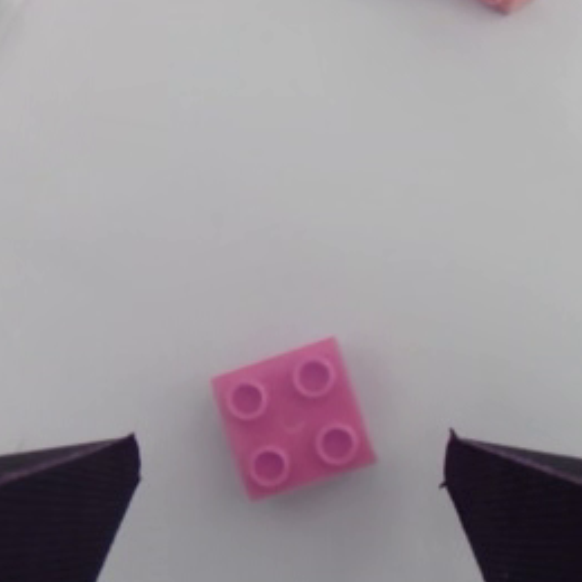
**Question:** the pink brick near (289, 408), width
I need it in cm. Digits only.
**Answer:** 3.1

